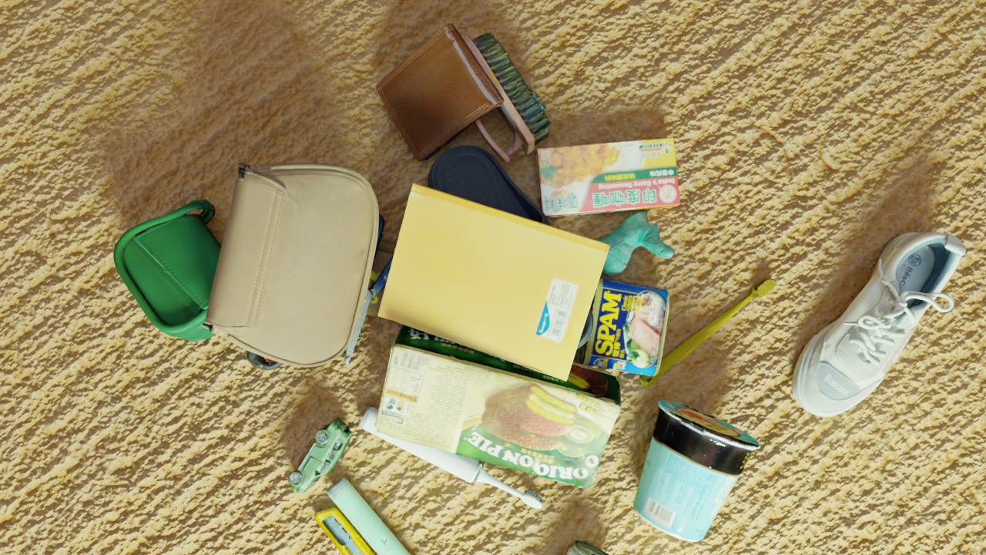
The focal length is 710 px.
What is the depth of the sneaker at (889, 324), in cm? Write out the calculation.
Edge pixels: (954, 235), (810, 413)
Real size across the line of sight ≈ 24.8 cm
Size in the image = √((954 - 810)² + (413 - 235)²) = 229 px
Distance = focal length × real size / size in the image = 710 × 24.8 / 229 = 76.9 cm
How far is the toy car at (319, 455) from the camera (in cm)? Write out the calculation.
Edge pixels: (342, 421), (296, 493)
Real size across the line of sight ≈ 9.3 cm
Size in the image = √((342 - 296)² + (493 - 421)²) = 85 px
Distance = focal length × real size / size in the image = 710 × 9.3 / 85 = 77.7 cm
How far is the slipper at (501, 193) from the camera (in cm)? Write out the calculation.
Edge pixels: (436, 157), (591, 325)
Real size across the line of sight ≈ 24.1 cm
Size in the image = √((591 - 436)² + (325 - 157)²) = 229 px
Distance = focal length × real size / size in the image = 710 × 24.1 / 229 = 74.7 cm
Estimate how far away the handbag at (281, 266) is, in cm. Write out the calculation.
Edge pixels: (316, 164), (273, 361)
Real size across the line of sight ≈ 20.4 cm
Size in the image = √((316 - 273)² + (361 - 164)²) = 202 px
Distance = focal length × real size / size in the image = 710 × 20.4 / 202 = 71.7 cm
